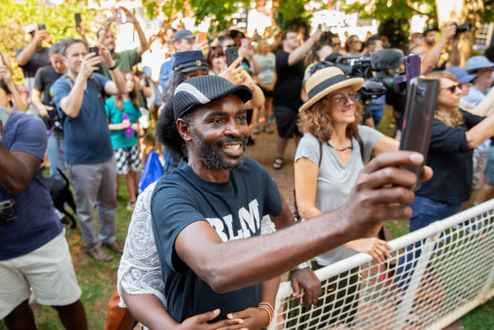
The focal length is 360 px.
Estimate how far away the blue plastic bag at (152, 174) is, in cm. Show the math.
Endpoints: (154, 150), (139, 193)
Physical span: about 31.5 cm
Span in pixels = sqrt((154 - 139)^2 + (193 - 150)^2) = 46 px
Depth = focal length * physical span / span in pixels = 360 * 31.5 / 46 = 246.5 cm
